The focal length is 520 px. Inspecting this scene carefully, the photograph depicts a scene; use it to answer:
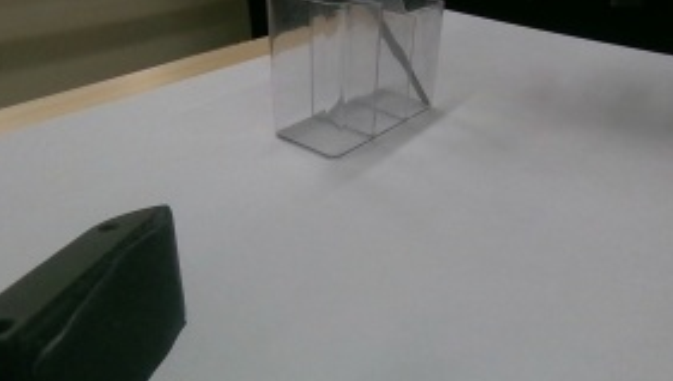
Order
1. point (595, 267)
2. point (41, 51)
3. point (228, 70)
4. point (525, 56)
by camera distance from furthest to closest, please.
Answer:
point (41, 51), point (525, 56), point (228, 70), point (595, 267)

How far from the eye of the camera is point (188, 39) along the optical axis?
1.714 m

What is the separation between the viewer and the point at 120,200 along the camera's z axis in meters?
0.302

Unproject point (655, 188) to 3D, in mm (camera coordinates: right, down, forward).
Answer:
(208, -2, 322)

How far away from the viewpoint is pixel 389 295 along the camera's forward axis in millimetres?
238

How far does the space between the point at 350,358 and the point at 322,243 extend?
0.076 meters

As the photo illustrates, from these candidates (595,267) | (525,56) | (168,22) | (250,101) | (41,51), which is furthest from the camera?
(168,22)

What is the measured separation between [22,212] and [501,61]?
442 mm

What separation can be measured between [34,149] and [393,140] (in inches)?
9.34

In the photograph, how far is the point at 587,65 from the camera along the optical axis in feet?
1.731

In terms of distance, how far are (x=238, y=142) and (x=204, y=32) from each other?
59.52 inches

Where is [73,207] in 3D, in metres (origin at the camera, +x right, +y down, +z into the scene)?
(-0.143, 0.009, 0.295)

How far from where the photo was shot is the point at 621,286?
24.3 centimetres

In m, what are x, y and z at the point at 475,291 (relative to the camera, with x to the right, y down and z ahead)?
(0.065, 0.047, 0.240)

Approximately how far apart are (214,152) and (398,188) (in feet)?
0.412

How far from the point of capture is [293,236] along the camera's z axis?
0.276 metres

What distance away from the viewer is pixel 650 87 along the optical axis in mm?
476

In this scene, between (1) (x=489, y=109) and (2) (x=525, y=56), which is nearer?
(1) (x=489, y=109)

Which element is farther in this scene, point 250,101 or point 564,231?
point 250,101

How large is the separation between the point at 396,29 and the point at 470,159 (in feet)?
0.328

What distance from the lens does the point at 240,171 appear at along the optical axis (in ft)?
1.087

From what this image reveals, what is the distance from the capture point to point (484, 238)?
0.274 metres

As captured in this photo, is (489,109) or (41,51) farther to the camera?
(41,51)
